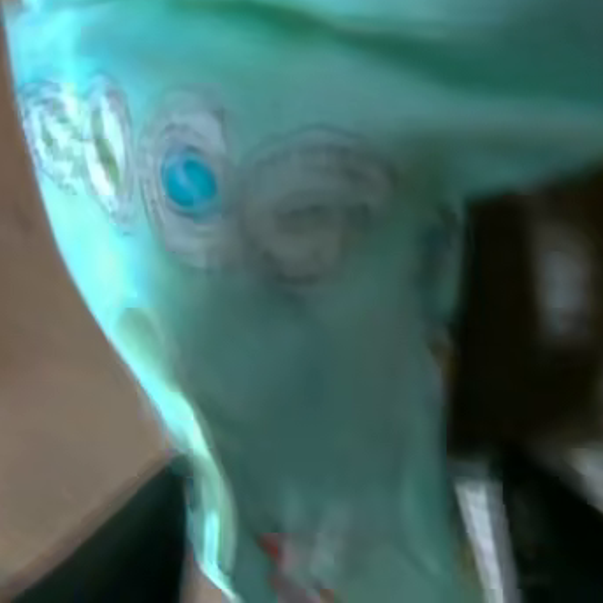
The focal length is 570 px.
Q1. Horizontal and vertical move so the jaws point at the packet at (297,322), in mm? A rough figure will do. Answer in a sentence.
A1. Slide 4 millimetres to the left and 35 millimetres up.

